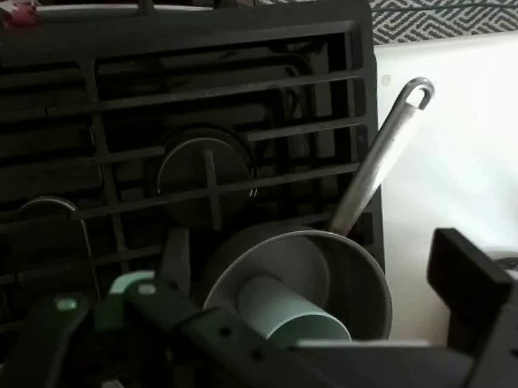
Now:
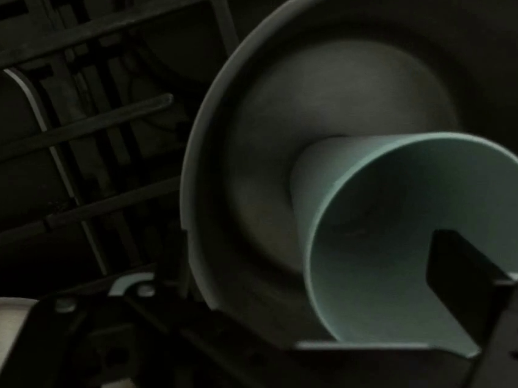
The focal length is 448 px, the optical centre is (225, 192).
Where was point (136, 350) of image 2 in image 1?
on the gripper
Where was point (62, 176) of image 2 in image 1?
[97, 277]
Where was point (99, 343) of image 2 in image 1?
on the gripper
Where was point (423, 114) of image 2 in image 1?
[311, 267]
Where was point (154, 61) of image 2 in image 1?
[169, 218]
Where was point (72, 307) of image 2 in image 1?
on the gripper
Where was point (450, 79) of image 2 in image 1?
[326, 253]
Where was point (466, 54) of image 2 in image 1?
[334, 249]
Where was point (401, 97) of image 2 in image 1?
[302, 257]
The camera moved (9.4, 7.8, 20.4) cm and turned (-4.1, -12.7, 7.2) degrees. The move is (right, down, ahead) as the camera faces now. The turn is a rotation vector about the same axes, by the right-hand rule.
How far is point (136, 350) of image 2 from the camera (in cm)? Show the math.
Match in image 1: it moves with the camera, so can't triangulate
Estimated depth ~ 11.6 cm
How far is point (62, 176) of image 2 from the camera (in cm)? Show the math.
Match in image 1: (97, 277)
Lens distortion: small
Corrected for the turn = (97, 277) rotated by (4.1, 12.7, -7.2) degrees = (209, 250)
Shift in x = 209 - 62 = 147 px
Pixels from centre = 209 - 225 = -16 px
Depth = (focal length * move right - pixels from centre * move ahead) / shift = (448 * 9.4 - (-16) * 20.4) / 147 = (4211.2 - (-326.4)) / 147 = 4537.6 / 147 = 30.9 cm
